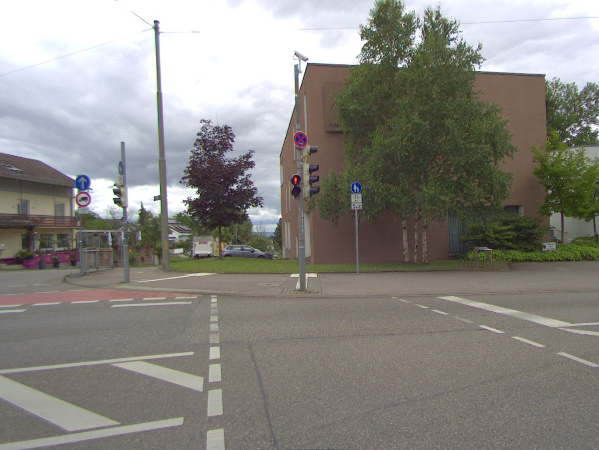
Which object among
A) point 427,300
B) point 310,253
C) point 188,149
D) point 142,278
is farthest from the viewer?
point 188,149

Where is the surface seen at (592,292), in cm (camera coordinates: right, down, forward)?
(727, 161, 867)

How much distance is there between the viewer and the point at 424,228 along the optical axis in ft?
64.7

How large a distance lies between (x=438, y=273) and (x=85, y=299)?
10.1m

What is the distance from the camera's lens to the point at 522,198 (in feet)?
66.9

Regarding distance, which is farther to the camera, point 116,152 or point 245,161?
point 245,161

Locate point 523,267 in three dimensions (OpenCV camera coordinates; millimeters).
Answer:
(9048, 1625, 14293)

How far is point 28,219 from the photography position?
34496 mm

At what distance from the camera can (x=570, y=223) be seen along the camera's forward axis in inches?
1015

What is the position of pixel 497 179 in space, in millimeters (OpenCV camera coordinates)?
(7339, -1631, 13220)

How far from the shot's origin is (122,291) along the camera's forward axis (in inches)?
381

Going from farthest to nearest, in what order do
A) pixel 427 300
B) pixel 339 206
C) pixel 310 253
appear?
pixel 310 253 > pixel 339 206 > pixel 427 300

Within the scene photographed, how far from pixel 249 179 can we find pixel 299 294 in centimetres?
1604

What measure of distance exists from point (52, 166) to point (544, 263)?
46.6 metres

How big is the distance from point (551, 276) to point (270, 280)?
908 centimetres

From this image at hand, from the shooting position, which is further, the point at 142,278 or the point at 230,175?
the point at 230,175

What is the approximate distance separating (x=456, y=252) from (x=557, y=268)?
532 centimetres

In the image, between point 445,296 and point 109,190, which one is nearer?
point 445,296

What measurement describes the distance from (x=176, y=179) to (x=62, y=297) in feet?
44.7

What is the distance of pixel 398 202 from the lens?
14036mm

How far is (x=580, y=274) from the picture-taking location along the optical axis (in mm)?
12301

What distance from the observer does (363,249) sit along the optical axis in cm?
1929

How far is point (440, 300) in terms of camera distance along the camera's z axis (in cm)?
772
